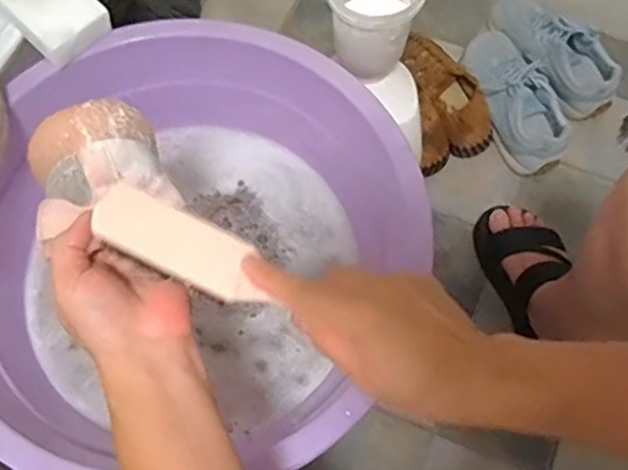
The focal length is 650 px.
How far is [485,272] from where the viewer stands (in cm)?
90.9

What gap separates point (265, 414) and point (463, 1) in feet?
2.52

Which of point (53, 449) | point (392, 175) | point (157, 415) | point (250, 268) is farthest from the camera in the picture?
point (392, 175)

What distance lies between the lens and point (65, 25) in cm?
59.9

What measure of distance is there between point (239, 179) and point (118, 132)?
32.3 centimetres

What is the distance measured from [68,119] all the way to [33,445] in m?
0.27

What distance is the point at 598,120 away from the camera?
96.8 centimetres

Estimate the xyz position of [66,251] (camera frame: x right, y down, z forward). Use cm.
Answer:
(-14.8, 1.0, 37.9)

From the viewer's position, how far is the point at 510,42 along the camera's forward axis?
0.99 metres

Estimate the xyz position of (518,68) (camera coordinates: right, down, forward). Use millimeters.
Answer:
(296, -244, 961)

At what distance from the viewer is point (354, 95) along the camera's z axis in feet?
2.05

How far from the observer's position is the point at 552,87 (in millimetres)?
967

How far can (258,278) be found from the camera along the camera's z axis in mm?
382

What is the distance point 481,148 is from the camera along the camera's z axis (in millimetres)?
950

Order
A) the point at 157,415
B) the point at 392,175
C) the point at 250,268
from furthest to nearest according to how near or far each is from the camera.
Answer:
the point at 392,175 > the point at 250,268 > the point at 157,415

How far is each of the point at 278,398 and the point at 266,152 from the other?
0.28 m

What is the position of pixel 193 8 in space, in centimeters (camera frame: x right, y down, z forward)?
(-19.6, -36.6, 103.4)

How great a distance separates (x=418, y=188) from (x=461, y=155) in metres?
0.39

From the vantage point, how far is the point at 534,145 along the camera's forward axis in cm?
91.0

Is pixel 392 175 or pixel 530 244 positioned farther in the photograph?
pixel 530 244

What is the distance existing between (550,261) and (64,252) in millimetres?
638

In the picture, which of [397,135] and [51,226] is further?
[397,135]

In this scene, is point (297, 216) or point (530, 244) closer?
point (297, 216)
